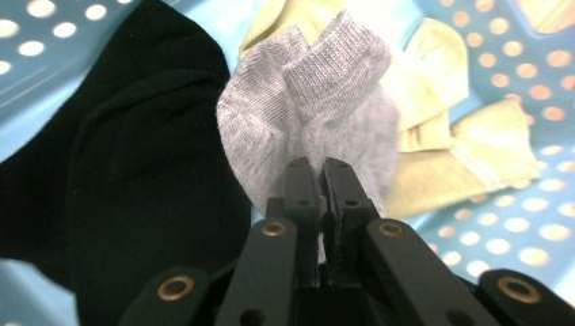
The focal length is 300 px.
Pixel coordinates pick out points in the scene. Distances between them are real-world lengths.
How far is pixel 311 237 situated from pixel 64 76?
0.469 feet

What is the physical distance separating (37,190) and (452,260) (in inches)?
7.42

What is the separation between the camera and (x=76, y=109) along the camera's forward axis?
13.0 centimetres

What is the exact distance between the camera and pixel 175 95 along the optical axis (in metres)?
0.135

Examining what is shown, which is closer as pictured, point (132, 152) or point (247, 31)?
point (132, 152)

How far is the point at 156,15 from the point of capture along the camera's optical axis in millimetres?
138

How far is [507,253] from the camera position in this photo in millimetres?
129

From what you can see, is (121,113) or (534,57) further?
(534,57)

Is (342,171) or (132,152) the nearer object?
(342,171)

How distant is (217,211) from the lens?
0.148 m

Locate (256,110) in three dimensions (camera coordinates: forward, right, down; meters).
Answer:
(0.117, -0.012, -0.021)

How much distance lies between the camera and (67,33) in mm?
127

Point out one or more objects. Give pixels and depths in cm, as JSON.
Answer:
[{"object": "soft grey knit sock", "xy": [312, 116], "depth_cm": 11.2}, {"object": "black fabric sock", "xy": [115, 169], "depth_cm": 13.1}]

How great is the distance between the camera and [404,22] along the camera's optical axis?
187 mm

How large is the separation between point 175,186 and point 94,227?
1.48 inches

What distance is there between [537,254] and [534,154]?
79 millimetres

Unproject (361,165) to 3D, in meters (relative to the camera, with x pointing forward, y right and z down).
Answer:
(0.149, 0.037, 0.001)

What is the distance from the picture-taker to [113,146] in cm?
13.0
